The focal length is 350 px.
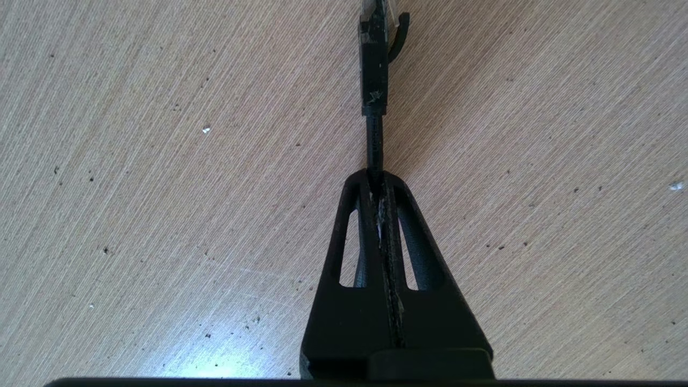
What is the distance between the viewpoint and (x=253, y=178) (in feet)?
0.388

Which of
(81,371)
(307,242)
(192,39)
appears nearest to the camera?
(192,39)

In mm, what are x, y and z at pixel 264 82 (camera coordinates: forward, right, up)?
(108, -24, 34)

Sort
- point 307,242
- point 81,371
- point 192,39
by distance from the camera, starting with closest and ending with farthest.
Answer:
point 192,39 → point 307,242 → point 81,371

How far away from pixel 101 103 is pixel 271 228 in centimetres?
6.6

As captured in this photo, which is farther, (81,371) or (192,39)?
(81,371)

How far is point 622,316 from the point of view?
13.9 centimetres

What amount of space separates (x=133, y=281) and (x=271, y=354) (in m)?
0.062

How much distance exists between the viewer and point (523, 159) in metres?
0.116

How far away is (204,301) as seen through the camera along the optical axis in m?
0.137

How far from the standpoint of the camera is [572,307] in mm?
138

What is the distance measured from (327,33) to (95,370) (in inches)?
6.53

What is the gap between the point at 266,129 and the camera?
4.43 inches

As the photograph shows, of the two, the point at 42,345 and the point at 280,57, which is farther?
the point at 42,345

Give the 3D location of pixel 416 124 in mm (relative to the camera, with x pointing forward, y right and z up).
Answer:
(112, 24, 22)

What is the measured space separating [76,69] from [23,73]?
0.053 ft

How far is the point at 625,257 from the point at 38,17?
209mm

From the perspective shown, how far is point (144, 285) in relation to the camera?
13.4 cm

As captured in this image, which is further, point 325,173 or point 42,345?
point 42,345

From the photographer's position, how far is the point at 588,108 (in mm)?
110

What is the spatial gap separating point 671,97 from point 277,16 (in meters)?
0.124

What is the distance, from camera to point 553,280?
133mm

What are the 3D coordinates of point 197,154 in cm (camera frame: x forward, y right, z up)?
(11.5, -4.7, 1.3)
